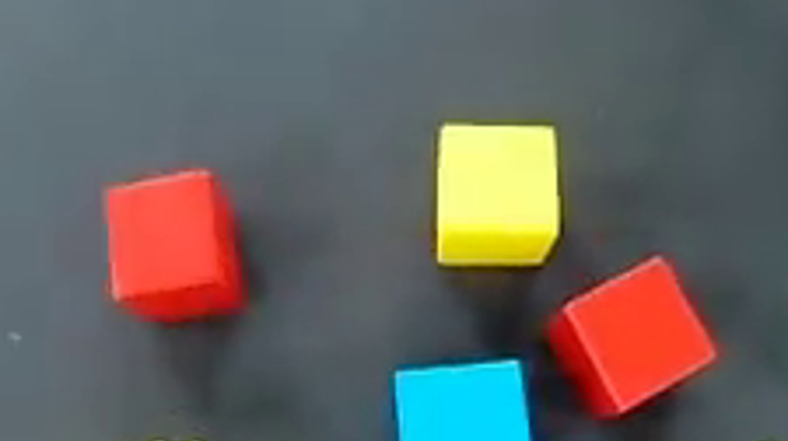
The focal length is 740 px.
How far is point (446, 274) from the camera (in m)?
0.211
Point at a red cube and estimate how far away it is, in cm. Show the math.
Pixel: (632, 337)
Edges: (599, 285), (660, 392)
Span in the image = sqrt((660 - 599)**2 + (392 - 285)**2) = 123 px
Real span ~ 3.1 cm
Distance = focal length * real span / span in the image = 740 * 3.1 / 123 = 18.7 cm
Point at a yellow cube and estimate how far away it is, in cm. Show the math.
Pixel: (499, 169)
Edges: (439, 196), (558, 196)
Span in the image = 558 - 439 = 119 px
Real span ~ 3.0 cm
Distance = focal length * real span / span in the image = 740 * 3.0 / 119 = 18.7 cm
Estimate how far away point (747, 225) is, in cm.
22.9
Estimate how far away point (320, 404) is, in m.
0.193
